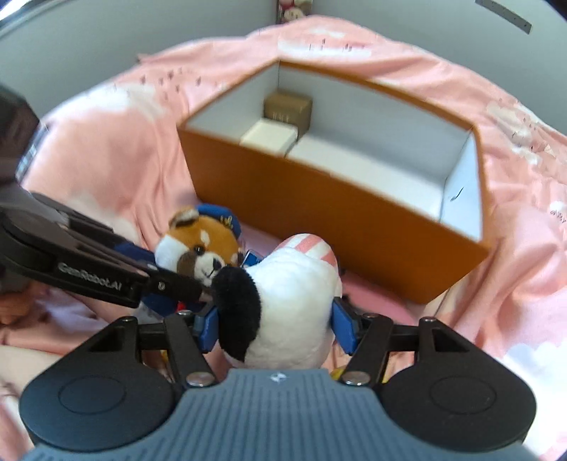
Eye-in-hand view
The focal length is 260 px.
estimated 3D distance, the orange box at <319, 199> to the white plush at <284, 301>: 11.2 cm.
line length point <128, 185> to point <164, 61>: 38.9 cm.
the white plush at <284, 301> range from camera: 11.7 cm.
